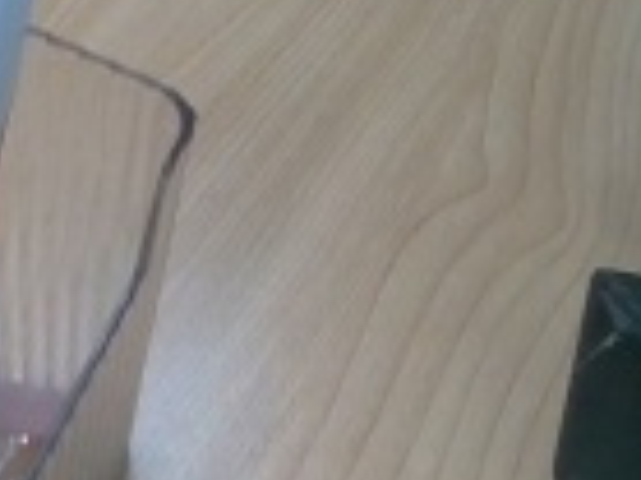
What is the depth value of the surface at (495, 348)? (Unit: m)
I'd estimate 0.280 m.
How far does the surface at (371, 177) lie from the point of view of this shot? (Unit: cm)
Maybe 31.3 cm.
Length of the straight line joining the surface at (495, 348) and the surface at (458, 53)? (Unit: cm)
It's about 12.2 cm.
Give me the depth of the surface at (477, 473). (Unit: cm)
25.3 cm.
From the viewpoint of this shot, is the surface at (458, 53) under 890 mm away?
Yes
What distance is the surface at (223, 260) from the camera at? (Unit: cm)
Estimated at 28.1 cm.
